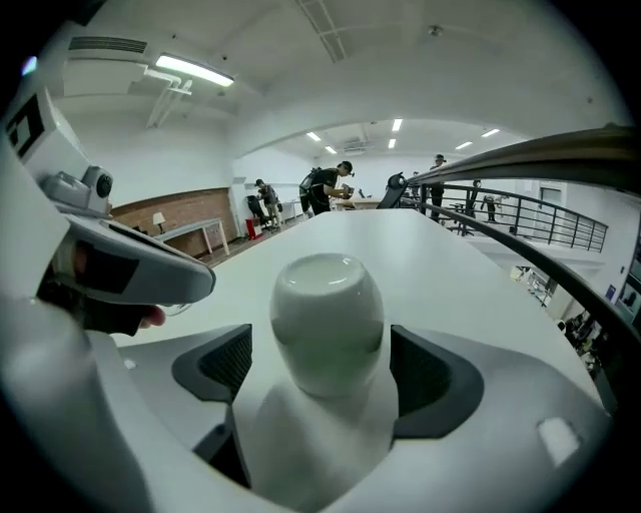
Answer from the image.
1. is the spot at pixel (253,372) behind the cup at (328,300) depth-wise
(Y/N)
Y
2. Compute the depth of the spot at pixel (290,319) in camera coordinates.
70 millimeters
3. please estimate depth for the spot at pixel (194,225)
2048 millimeters
4. Is it the spot at pixel (212,216) or the spot at pixel (403,232) that's farther from the camera?
the spot at pixel (212,216)
5. Range to the spot at pixel (390,384)?
80 millimeters
